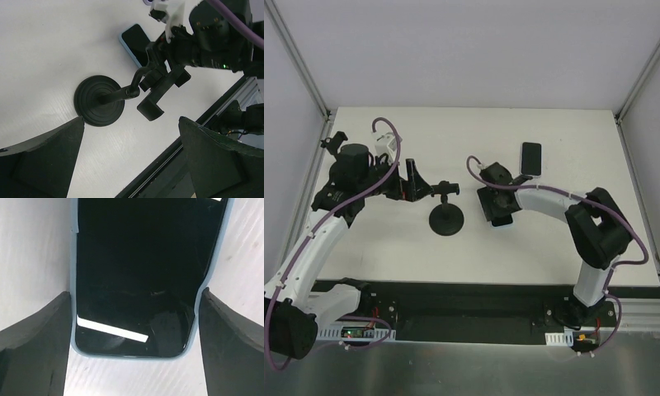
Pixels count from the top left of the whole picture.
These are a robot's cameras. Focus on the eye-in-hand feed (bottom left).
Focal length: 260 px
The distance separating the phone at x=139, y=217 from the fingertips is 48 mm.
